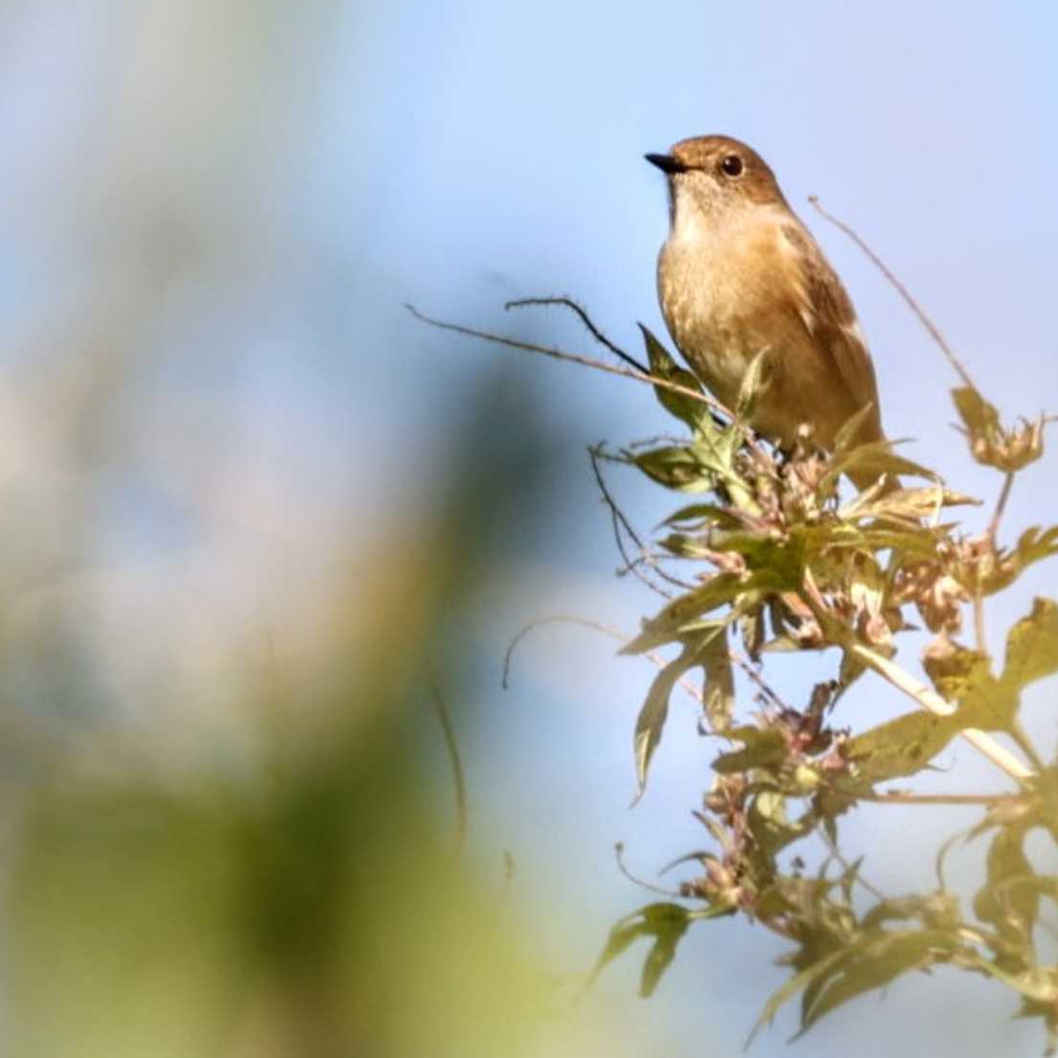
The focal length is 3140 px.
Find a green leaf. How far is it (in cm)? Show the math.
Pixel: (874, 968)
Opposite edges: (799, 1007), (948, 932)
Span in pixels = √((948 - 799)² + (1007 - 932)²) = 167 px
Actual span ≈ 5.9 cm
Distance = focal length × actual span / span in pixels = 3140 × 5.9 / 167 = 110.9 cm
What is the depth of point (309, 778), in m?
0.96
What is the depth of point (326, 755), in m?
0.96
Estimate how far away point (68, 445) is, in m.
0.97
